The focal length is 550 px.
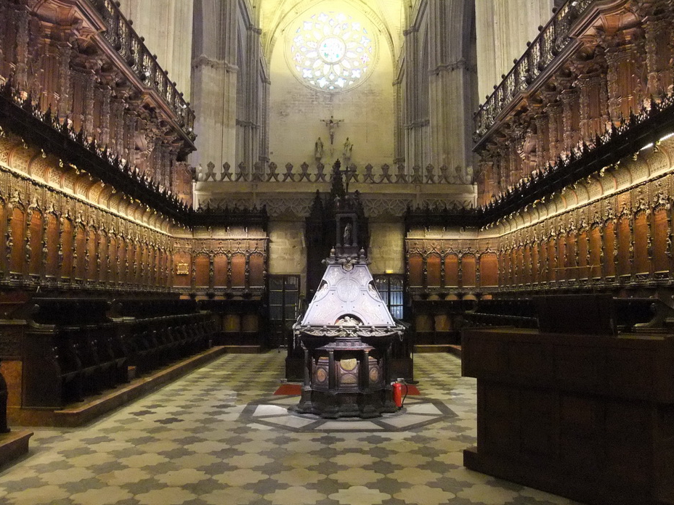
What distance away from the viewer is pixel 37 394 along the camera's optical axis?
5863 mm

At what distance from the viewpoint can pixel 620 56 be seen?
985 centimetres

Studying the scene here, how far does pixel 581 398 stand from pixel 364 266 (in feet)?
13.5

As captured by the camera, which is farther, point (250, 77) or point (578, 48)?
point (250, 77)

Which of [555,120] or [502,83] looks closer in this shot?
[555,120]

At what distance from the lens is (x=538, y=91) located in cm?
1275

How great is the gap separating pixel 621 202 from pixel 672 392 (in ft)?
24.6

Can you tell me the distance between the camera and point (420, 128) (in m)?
31.5

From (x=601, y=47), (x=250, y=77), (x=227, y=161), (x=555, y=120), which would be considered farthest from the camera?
(x=250, y=77)

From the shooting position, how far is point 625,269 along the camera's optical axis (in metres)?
9.41

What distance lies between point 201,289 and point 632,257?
1248 cm

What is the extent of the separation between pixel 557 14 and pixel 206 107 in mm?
15198

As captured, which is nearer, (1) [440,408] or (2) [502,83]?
(1) [440,408]

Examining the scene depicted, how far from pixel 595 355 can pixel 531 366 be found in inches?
18.6

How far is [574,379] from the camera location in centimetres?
339

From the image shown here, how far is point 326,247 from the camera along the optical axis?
17.0 metres

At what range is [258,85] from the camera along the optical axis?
3482 centimetres

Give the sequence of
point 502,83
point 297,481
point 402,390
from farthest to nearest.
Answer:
point 502,83
point 402,390
point 297,481

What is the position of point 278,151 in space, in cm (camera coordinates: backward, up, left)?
(-3791, 702, 404)

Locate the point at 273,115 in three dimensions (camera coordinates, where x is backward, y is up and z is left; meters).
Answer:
(-38.37, 9.60, 4.45)

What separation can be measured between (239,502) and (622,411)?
2437mm

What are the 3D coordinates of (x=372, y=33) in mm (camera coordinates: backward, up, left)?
(-39683, 15973, -2622)

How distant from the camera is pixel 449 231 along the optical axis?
17.9 metres
